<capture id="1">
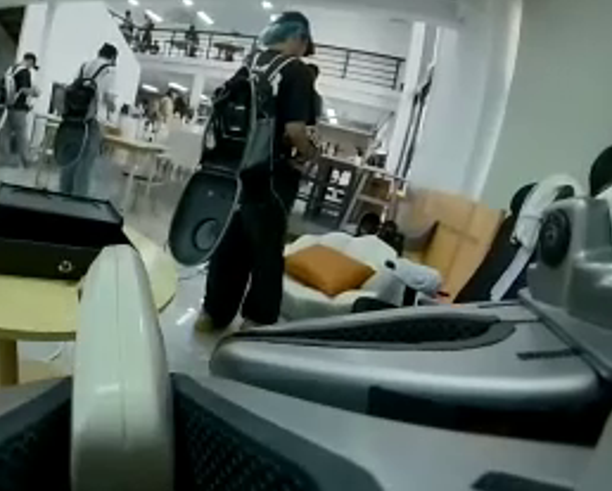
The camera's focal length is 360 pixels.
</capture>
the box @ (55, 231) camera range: 0.55 m
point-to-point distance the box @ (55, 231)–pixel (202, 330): 1.56 m
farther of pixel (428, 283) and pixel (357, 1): pixel (357, 1)
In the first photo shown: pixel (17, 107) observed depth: 3.29 m
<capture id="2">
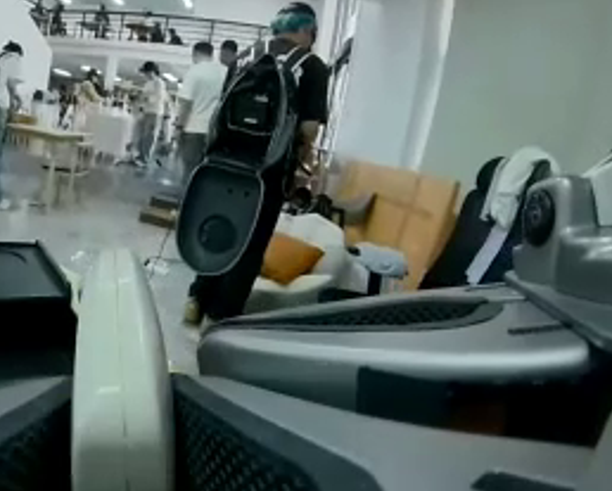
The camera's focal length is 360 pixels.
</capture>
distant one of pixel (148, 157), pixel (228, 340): pixel (148, 157)
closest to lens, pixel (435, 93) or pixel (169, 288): pixel (169, 288)
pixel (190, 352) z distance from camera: 1.73 m
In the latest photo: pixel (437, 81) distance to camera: 2.94 m
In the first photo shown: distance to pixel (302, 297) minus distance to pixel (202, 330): 0.41 m
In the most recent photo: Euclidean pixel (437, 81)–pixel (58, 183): 3.51 m
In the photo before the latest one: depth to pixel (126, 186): 3.27 m
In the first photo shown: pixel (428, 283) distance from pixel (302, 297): 0.81 m
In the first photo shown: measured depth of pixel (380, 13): 3.94 m
